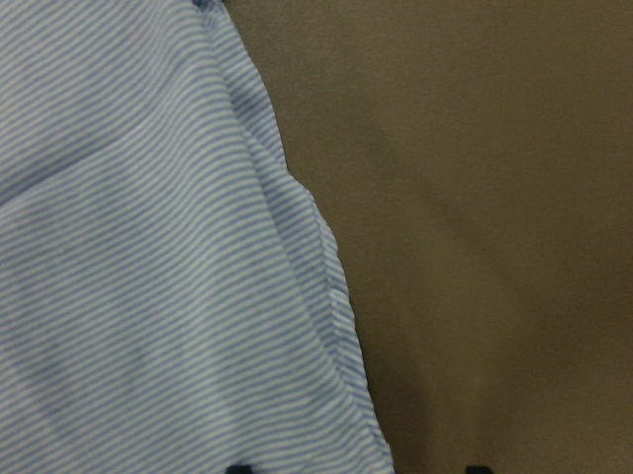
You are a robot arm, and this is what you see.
The picture puts the spot at pixel (518, 403) at a depth of 15.1 cm.
The vector from the spot at pixel (363, 24) to the spot at pixel (518, 403) has a length of 14.2 cm.
The camera is separated from the spot at pixel (429, 395) by 15.2 cm.
Measured from the camera, the spot at pixel (573, 73) is 16.1 cm away.
The camera sees the spot at pixel (363, 24) at a depth of 16.5 cm.
Seen from the camera, the spot at pixel (605, 277) lies at a depth of 15.4 cm.
The estimated depth of the spot at pixel (489, 85) from the camera is 16.1 cm.
